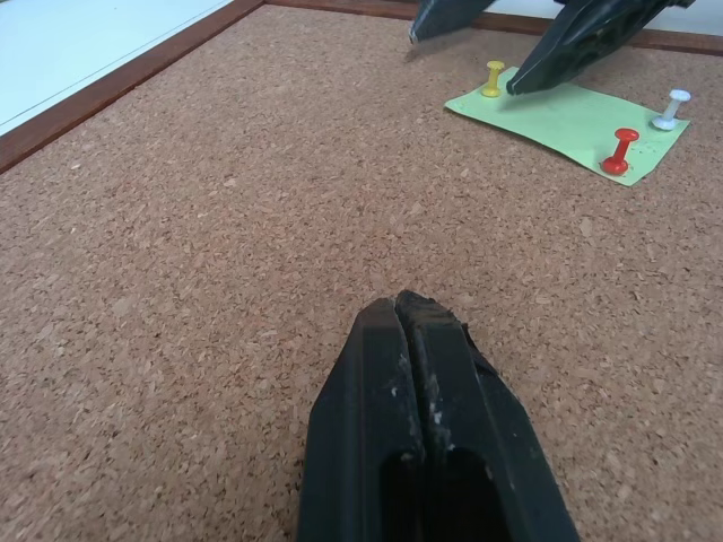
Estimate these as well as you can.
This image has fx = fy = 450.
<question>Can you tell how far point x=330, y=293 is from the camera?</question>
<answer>About 4in from the camera.</answer>
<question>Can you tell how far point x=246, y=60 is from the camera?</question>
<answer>About 8in from the camera.</answer>
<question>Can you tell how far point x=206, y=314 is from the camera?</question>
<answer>About 4in from the camera.</answer>
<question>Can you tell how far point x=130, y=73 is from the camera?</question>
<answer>About 8in from the camera.</answer>
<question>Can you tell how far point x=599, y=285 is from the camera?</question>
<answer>About 4in from the camera.</answer>
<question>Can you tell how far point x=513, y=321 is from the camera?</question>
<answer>About 4in from the camera.</answer>
